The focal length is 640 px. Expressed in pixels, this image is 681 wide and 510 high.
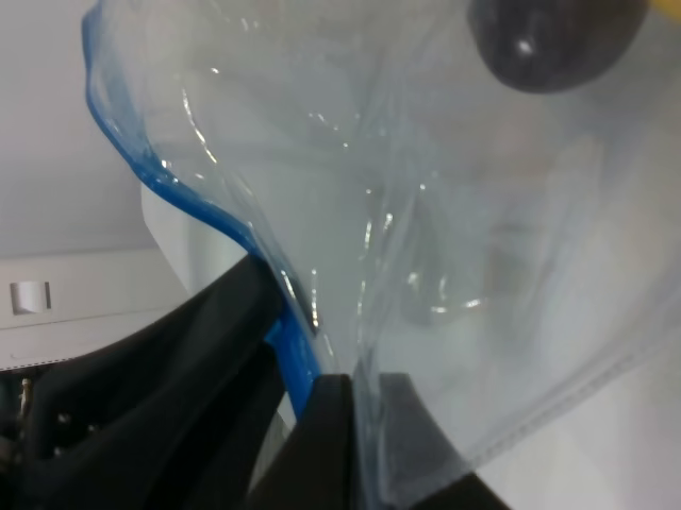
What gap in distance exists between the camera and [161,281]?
1468 mm

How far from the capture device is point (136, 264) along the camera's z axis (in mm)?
1457

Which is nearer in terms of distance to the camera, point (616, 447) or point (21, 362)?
point (616, 447)

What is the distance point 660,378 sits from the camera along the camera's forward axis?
0.197m

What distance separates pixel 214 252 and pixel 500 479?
387 millimetres

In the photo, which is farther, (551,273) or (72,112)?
(72,112)

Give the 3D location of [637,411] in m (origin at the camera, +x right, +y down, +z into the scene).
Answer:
(0.046, 0.024, 0.100)

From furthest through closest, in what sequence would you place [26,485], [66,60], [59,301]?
[59,301] > [66,60] > [26,485]

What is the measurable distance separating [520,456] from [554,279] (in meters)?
0.078

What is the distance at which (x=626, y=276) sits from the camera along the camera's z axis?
0.664 feet

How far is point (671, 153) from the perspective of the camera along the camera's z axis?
186 mm

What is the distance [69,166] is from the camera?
84.2cm

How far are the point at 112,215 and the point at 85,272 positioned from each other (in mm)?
575

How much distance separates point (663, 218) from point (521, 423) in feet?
0.322

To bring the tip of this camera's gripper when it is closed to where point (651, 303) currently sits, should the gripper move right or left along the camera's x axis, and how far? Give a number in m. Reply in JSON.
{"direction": "right", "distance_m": 0.090}

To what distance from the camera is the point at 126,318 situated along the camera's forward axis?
1.482m

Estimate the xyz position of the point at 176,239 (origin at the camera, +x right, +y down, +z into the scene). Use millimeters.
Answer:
(-181, -22, 716)

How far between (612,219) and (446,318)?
8.1cm

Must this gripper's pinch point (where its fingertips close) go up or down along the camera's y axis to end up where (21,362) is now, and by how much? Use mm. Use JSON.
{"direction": "down", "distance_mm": 204}

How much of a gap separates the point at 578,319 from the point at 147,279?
1.349 metres

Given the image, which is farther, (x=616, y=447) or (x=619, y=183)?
(x=619, y=183)

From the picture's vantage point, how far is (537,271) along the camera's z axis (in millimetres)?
231

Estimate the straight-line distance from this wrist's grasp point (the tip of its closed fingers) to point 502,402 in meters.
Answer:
0.147

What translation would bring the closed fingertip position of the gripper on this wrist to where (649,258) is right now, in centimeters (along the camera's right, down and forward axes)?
(8.9, -3.1, 7.6)

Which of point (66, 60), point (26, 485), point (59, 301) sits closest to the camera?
point (26, 485)

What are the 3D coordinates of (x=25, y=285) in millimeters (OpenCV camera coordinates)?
(-697, 58, 1439)

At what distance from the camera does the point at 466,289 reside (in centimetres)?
25.8
